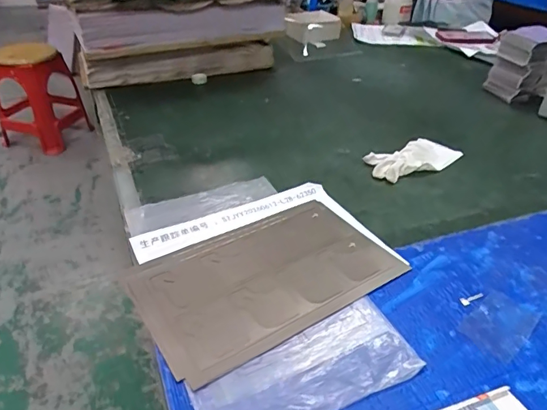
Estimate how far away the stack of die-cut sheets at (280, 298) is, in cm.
54.7
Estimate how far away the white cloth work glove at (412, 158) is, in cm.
78.3
